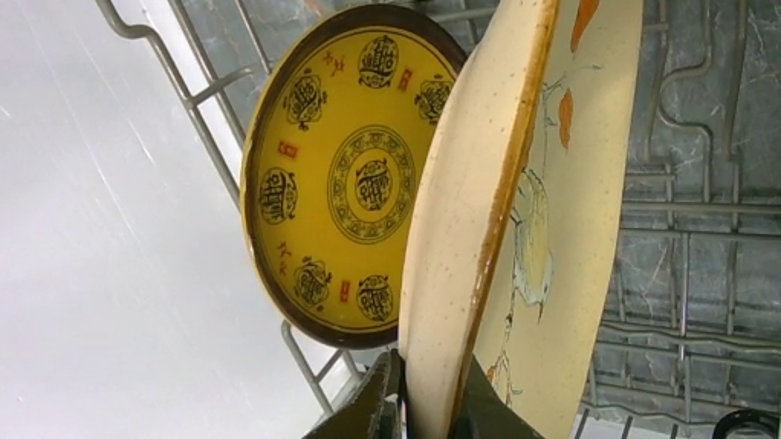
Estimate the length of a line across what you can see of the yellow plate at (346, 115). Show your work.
Actual size ≈ 13.6 cm
Edge pixels: (299, 327), (378, 6)
Size in the image = √((378 - 299)² + (327 - 6)²) = 331 px
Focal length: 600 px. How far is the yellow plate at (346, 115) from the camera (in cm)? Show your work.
Distance = focal length × actual size / size in the image = 600 × 13.6 / 331 = 24.7 cm
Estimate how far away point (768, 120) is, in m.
0.249
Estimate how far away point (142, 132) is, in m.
0.388
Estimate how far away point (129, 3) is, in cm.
36.7
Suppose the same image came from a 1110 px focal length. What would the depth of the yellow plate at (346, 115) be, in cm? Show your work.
Distance = focal length × actual size / size in the image = 1110 × 13.6 / 331 = 45.6 cm
